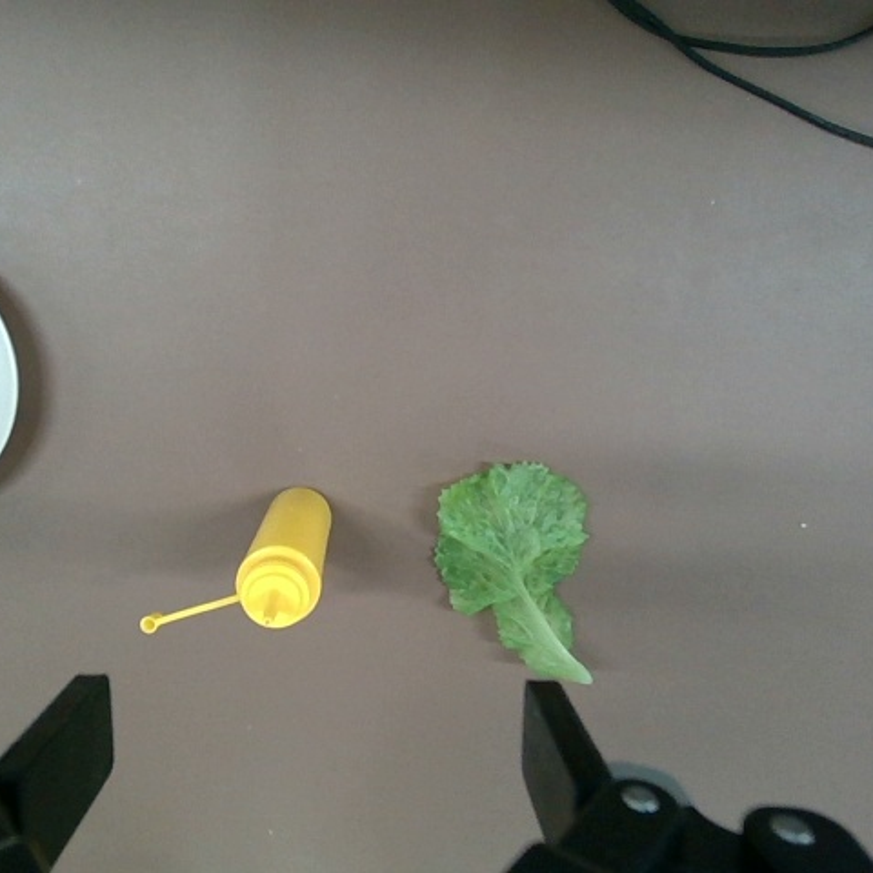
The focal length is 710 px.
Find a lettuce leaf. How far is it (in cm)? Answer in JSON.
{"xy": [513, 535], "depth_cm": 50.5}
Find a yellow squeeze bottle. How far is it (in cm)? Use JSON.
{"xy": [279, 577], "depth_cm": 37.5}
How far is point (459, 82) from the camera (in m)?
0.471
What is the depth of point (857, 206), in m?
0.478
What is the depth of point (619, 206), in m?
0.482
